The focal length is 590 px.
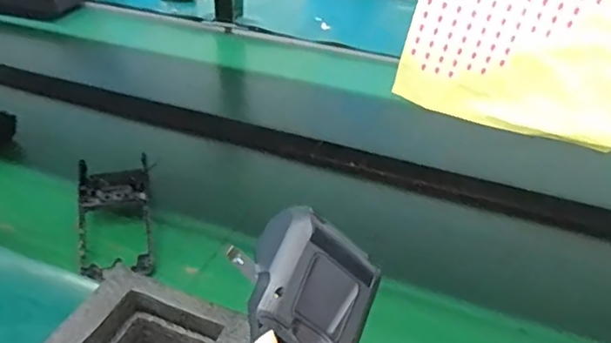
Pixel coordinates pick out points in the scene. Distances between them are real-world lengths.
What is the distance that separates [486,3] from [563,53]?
0.154ft

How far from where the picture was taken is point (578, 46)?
0.960 ft

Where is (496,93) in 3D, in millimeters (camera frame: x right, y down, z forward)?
(102, -42, 317)

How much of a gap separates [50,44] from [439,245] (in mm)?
923

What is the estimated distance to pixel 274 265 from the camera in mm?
339

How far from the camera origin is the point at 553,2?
0.285m

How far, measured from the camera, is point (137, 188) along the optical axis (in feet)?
2.131

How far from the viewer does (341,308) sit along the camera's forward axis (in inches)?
13.88

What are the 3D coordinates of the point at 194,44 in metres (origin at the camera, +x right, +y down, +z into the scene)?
(-0.215, -0.245, 1.149)

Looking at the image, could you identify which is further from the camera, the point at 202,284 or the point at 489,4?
the point at 202,284

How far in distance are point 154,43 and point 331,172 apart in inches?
23.28

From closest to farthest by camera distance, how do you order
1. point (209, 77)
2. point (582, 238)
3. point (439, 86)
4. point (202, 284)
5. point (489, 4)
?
point (489, 4)
point (439, 86)
point (202, 284)
point (582, 238)
point (209, 77)

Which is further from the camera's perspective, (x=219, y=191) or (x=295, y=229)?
(x=219, y=191)

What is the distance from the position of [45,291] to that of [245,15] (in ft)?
2.335

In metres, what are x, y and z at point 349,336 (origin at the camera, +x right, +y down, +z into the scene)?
(0.026, 0.097, 0.349)

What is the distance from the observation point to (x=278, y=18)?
1.146m

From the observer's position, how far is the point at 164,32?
3.809 ft

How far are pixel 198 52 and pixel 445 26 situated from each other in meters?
0.912

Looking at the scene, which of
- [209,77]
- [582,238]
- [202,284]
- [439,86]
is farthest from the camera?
[209,77]

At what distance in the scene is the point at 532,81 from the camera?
30.8cm

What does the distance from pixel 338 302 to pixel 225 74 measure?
2.915 ft

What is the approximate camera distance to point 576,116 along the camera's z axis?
1.025 ft
